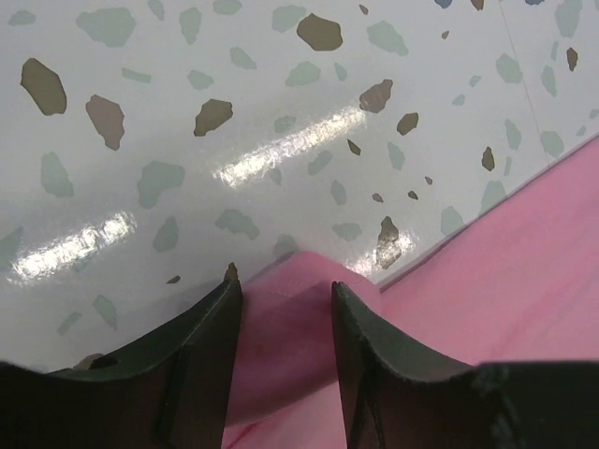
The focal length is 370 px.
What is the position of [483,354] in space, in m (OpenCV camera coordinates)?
(0.099, 0.071, 0.202)

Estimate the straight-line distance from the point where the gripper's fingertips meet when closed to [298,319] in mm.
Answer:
14

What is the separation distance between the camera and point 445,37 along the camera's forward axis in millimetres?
181

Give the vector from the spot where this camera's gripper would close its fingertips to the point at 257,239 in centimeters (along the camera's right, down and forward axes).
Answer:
(-1.3, -1.9, 1.2)

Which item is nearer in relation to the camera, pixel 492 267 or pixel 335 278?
pixel 335 278

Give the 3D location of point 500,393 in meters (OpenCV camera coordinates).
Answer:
(0.017, 0.015, 0.032)

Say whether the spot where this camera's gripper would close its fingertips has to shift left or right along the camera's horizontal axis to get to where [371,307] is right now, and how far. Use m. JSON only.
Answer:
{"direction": "right", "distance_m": 0.038}

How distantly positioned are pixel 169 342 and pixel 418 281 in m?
0.13

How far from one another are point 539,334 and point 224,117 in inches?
8.40

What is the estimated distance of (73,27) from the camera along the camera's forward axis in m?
0.13

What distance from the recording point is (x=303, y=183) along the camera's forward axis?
0.17 meters

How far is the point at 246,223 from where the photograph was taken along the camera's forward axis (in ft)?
0.52

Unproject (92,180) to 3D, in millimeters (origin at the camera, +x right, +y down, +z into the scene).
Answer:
(-82, -18, 139)

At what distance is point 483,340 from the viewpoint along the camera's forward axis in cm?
20.1

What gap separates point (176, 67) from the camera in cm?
14.5

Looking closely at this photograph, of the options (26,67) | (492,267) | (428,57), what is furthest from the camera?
(492,267)

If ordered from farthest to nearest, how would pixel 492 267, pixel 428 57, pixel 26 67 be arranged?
pixel 492 267 → pixel 428 57 → pixel 26 67

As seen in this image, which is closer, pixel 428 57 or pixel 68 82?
pixel 68 82

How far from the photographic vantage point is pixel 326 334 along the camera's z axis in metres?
0.15

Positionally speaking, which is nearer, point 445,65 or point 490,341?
point 445,65

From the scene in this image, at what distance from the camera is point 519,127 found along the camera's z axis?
0.652 ft

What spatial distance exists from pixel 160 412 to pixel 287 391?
3.47 inches

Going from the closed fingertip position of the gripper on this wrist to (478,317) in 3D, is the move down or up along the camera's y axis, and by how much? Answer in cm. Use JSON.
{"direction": "down", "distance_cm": 2.5}

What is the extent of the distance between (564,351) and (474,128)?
0.15 m

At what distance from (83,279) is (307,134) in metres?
0.11

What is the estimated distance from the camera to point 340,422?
0.18m
